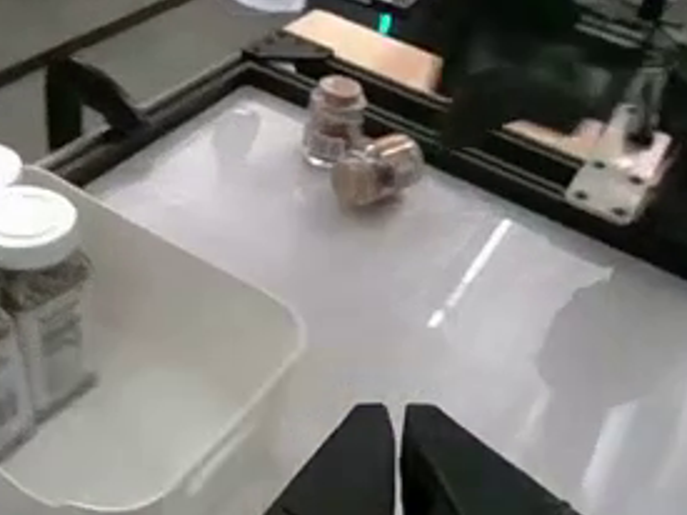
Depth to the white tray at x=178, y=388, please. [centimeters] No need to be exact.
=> 42 centimeters.
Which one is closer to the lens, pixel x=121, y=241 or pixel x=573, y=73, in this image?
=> Pixel x=573, y=73.
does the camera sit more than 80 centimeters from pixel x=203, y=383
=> No.
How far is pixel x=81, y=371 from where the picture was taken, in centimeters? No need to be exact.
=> 39 centimeters.
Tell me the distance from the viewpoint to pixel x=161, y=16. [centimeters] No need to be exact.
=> 271 centimeters.
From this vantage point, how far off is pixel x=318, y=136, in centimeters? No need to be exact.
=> 60 centimeters.
